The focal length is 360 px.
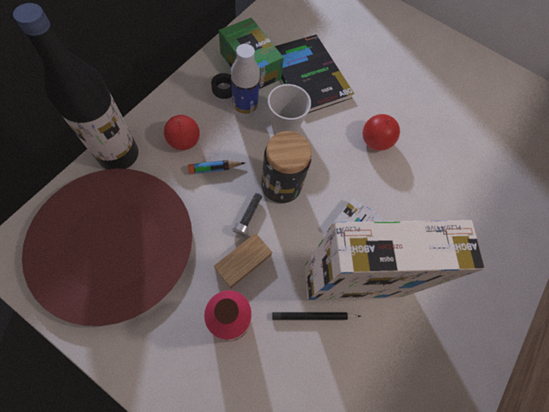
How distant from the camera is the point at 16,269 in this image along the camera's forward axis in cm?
57.6

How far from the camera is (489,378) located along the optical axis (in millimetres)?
570

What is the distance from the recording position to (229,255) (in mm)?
588

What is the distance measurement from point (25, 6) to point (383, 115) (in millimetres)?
561

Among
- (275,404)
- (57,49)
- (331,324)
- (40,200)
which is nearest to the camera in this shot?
(57,49)

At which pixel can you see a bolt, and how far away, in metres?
(247, 217), 0.618 metres

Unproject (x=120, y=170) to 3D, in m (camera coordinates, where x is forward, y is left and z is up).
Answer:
(0.637, 0.276, 0.063)

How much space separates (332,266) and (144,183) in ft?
1.267

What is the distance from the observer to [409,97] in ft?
2.542

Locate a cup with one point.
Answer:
[288, 107]

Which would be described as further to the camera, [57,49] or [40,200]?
[40,200]

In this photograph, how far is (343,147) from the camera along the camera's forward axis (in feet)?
2.339

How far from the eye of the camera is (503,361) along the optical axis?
0.581 m

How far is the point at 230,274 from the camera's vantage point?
1.893 feet

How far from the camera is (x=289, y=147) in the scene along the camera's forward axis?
551 millimetres

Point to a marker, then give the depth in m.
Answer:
(312, 316), 0.573 m

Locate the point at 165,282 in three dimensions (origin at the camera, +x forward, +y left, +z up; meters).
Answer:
(0.572, 0.175, -0.123)

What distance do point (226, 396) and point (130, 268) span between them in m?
0.253

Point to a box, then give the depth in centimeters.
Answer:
(261,45), 71.5 centimeters

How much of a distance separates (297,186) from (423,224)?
0.234 m

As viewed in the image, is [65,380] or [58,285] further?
[65,380]
